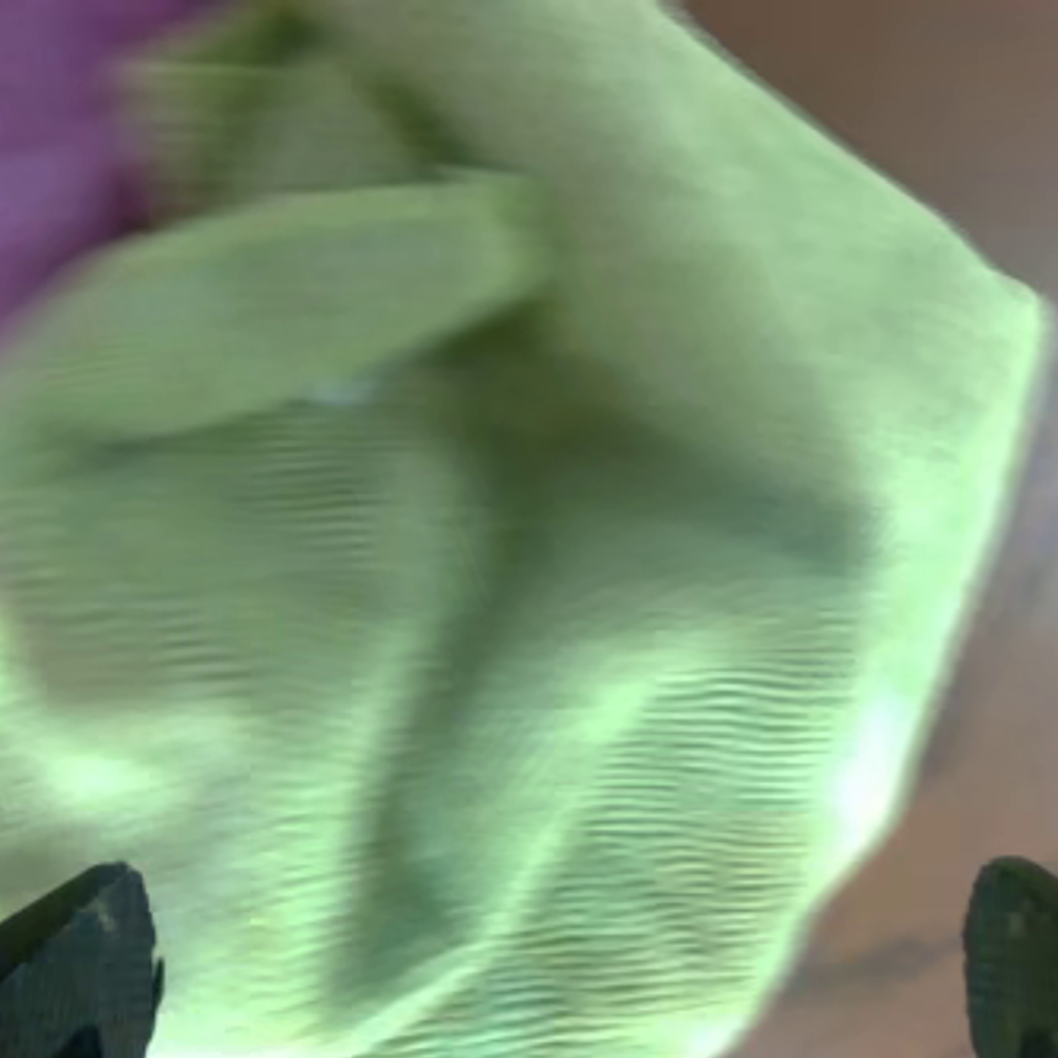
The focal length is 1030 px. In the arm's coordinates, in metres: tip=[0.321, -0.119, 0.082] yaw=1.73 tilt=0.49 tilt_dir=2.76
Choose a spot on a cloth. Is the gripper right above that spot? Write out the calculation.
Cloth: at (479, 464)
Where the gripper would land: (455, 816)
Error right in the image ≈ 0.005 m
Error up in the image ≈ 0.049 m
Image right, in the arm's axes = (cos(yaw), sin(yaw)) = (cos(1.73), sin(1.73)) = (-0.159, 0.987)
Image up, in the arm's axes = (-sin(yaw), cos(yaw)) = (-0.987, -0.159)
Move = error right × image right + error up × image up = 0.005 × (-0.159, 0.987) + 0.049 × (-0.987, -0.159) = (-0.049, -0.003) m
New position = tip + move = (0.321, -0.119) + (-0.049, -0.003) = (0.272, -0.122) m
Distance to move = √((-0.049)² + (-0.003)²) = 0.049 m
Lined up (within 0.02 m)? 0.049 ≥ 0.02, so no
